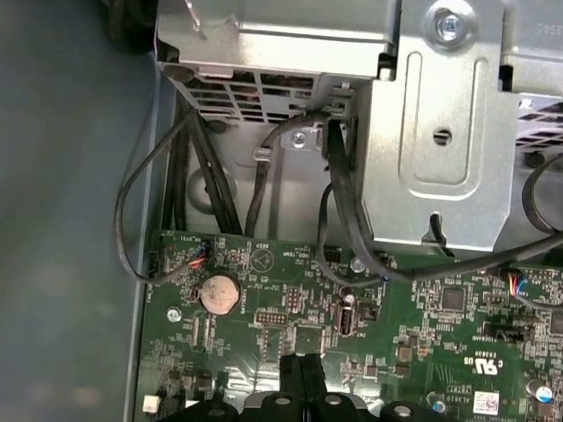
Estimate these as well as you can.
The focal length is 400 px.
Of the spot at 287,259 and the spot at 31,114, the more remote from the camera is the spot at 287,259.
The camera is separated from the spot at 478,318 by 21.0 centimeters.
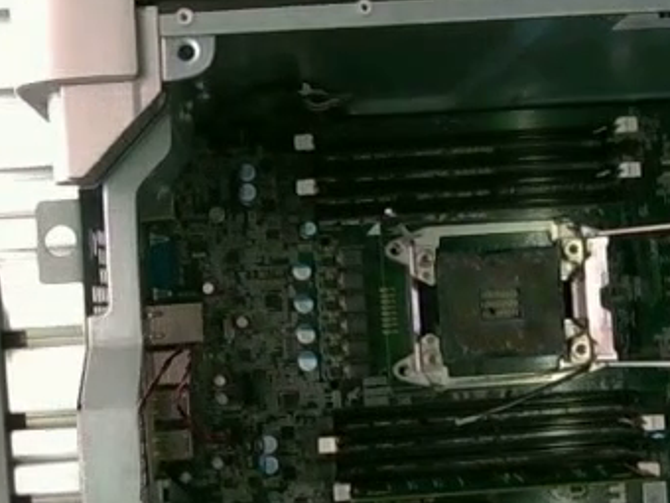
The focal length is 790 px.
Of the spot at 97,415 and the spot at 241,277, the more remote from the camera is the spot at 241,277.
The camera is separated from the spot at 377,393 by 36.3 centimeters.
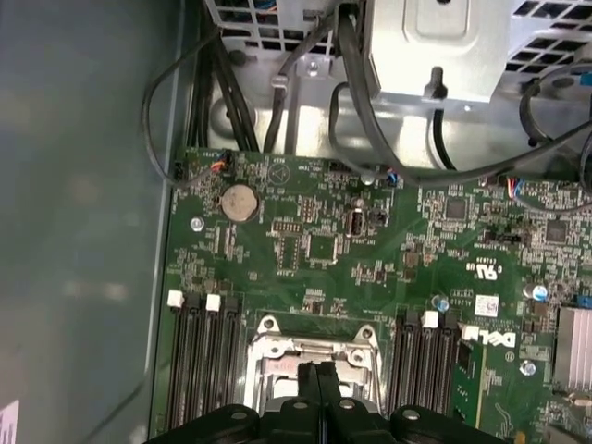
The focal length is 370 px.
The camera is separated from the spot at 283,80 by 22.1 centimeters.
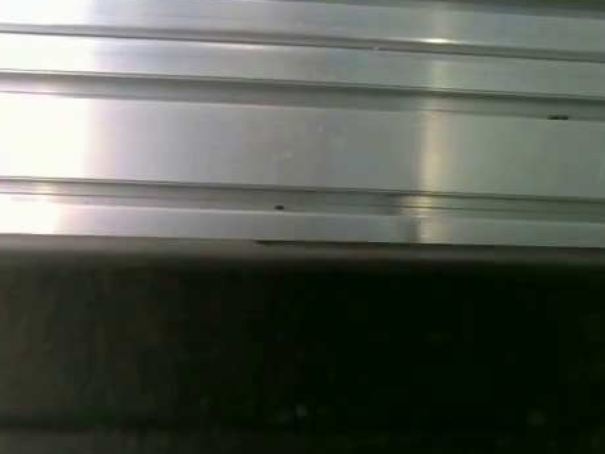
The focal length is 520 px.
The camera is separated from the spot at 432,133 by 21.0 centimeters.
